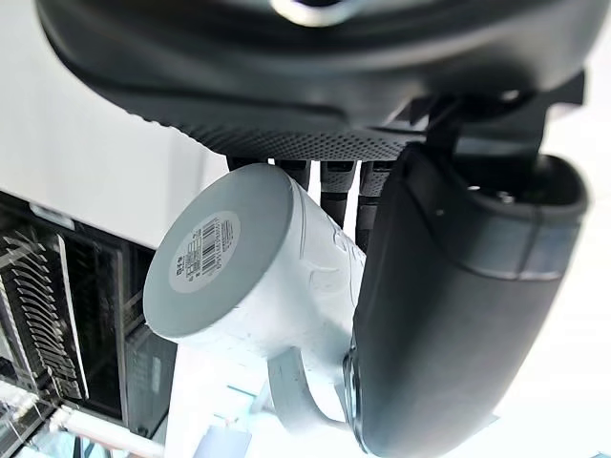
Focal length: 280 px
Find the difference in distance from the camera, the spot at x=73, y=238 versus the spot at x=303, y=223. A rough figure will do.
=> 31 centimeters
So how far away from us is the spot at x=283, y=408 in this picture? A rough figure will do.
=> 8 centimeters
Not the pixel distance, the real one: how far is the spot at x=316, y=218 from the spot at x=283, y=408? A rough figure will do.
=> 6 centimeters
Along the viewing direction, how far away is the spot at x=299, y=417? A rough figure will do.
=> 8 centimeters
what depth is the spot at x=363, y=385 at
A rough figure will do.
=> 7 centimeters
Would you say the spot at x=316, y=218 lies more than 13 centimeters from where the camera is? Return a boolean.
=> false
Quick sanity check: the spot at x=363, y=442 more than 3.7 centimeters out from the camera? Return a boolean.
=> true
